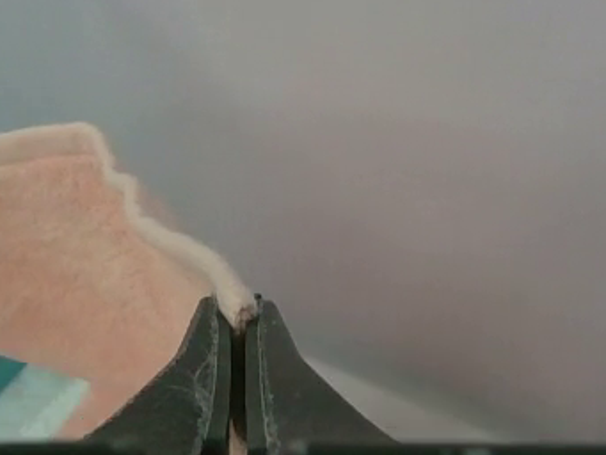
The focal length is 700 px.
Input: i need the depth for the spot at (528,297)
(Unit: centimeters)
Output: 36.9 cm
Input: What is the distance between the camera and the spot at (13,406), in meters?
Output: 0.555 m
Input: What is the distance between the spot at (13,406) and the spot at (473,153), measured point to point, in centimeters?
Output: 43.1 cm
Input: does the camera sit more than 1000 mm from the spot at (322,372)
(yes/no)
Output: No
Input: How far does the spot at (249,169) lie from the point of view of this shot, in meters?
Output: 0.430 m
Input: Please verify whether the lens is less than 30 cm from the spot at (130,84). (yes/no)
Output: No
